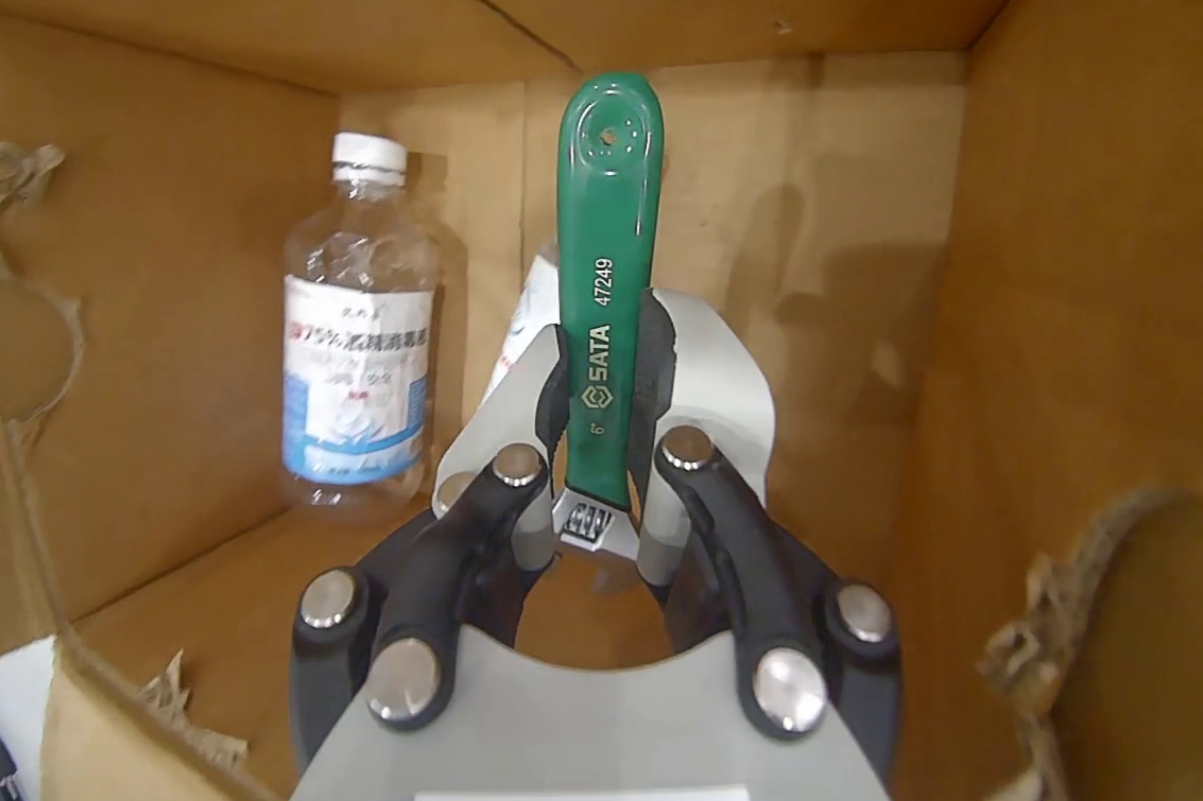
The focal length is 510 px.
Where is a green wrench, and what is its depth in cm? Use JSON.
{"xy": [609, 197], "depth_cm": 10.8}
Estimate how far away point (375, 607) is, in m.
0.070
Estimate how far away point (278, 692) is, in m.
0.166
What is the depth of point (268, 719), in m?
0.156
